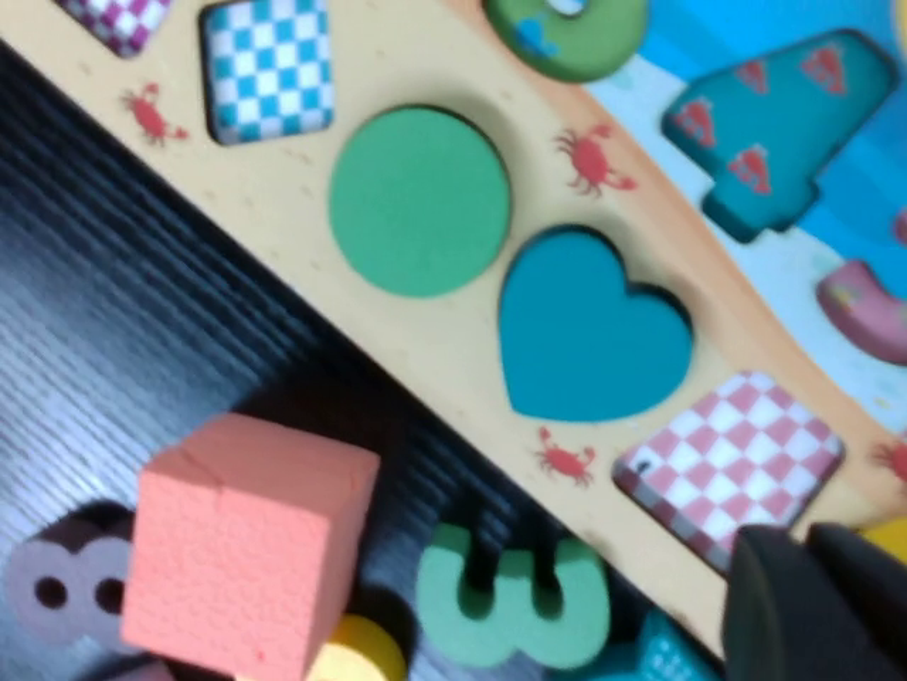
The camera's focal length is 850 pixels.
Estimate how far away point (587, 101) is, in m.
0.136
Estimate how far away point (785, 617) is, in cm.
8.9
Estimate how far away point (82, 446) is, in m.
0.176
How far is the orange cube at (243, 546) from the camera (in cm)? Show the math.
True span: about 4.1 cm
Opposite edges: (135, 522), (354, 571)
Span in the image = sqrt((354 - 135)^2 + (571 - 522)^2) = 224 px
Distance = focal length * true span / span in the image = 850 * 4.1 / 224 = 15.6 cm
